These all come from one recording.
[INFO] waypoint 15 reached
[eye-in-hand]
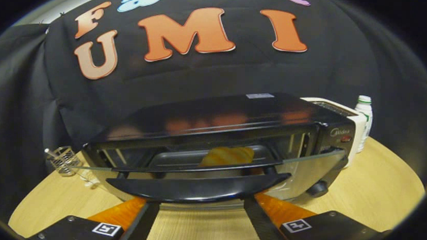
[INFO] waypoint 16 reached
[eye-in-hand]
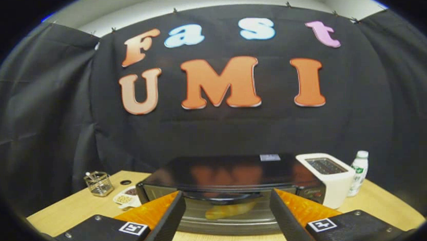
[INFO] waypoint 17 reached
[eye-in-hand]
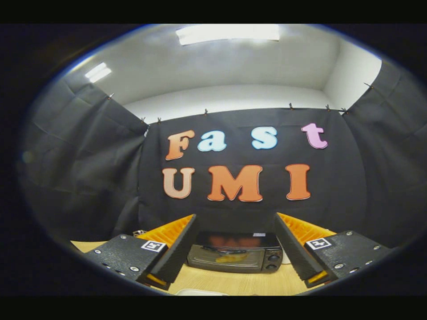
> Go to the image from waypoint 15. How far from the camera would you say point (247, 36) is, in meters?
I'd say 0.585 m.
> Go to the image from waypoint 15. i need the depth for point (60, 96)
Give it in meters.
Somewhere near 0.651 m.
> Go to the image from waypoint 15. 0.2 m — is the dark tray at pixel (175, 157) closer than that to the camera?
no
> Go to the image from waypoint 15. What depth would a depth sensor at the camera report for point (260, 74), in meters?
It's about 0.650 m away.
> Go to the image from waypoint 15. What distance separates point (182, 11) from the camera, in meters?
The depth is 0.534 m.
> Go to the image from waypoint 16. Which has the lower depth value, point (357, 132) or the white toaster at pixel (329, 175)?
That would be the white toaster at pixel (329, 175).
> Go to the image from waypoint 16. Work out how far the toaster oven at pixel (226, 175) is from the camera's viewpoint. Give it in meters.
The depth is 0.321 m.
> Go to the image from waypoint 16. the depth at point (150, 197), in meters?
Maybe 0.273 m.
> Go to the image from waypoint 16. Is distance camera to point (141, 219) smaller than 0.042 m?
no
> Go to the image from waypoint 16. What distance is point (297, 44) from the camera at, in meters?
About 0.672 m from the camera.
